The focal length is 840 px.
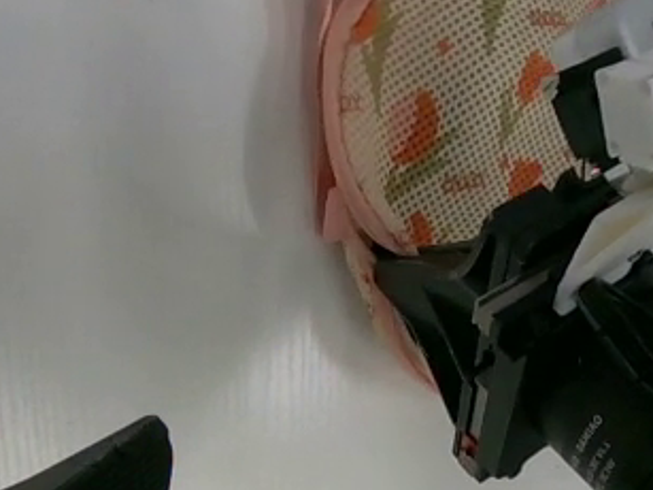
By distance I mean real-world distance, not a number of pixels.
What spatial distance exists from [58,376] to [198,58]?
0.12 meters

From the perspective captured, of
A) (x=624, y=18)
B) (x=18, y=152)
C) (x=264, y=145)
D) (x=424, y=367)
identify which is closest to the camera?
(x=624, y=18)

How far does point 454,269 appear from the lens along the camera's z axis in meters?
0.26

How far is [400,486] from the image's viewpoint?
367 mm

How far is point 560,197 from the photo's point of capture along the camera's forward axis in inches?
8.86

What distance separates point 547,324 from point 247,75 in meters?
0.16

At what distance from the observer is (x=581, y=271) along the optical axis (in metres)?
0.20

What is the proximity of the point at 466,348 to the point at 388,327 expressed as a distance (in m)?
0.06

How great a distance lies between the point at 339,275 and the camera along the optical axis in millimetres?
343

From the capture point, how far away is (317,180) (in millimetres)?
334

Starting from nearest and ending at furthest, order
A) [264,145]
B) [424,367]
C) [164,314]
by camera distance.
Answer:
1. [164,314]
2. [264,145]
3. [424,367]

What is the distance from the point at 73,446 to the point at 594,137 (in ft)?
0.62

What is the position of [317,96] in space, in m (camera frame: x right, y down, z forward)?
(-0.003, -0.057, 0.334)

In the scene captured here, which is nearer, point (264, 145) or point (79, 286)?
point (79, 286)

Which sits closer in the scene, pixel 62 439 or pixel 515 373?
pixel 515 373

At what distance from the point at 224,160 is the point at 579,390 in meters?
0.15

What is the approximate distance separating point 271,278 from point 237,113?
0.201 ft

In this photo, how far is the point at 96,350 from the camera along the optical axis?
0.28 m

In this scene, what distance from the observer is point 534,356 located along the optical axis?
0.690 feet

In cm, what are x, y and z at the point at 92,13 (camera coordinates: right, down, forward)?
(-7.2, -7.2, 27.7)

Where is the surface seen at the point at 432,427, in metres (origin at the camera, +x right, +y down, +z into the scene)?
(0.049, 0.084, 0.379)

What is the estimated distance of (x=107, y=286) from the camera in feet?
0.92

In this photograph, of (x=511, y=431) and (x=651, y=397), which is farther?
(x=511, y=431)
